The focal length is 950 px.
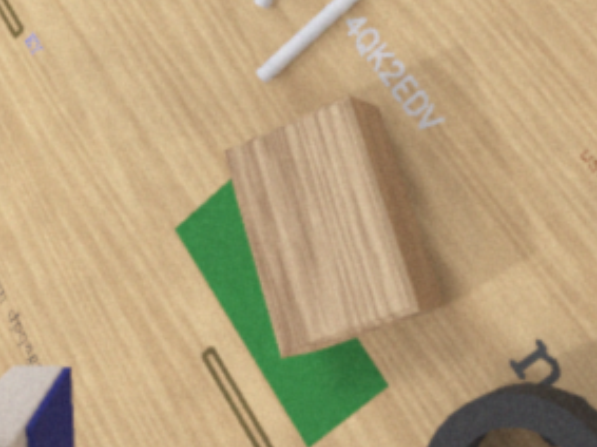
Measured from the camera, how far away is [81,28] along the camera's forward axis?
30.5 cm

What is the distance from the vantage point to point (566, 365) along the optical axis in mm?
234

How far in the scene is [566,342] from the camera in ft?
0.767

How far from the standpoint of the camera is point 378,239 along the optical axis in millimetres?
232

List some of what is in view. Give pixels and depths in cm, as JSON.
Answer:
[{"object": "block", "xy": [332, 228], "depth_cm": 23.8}]
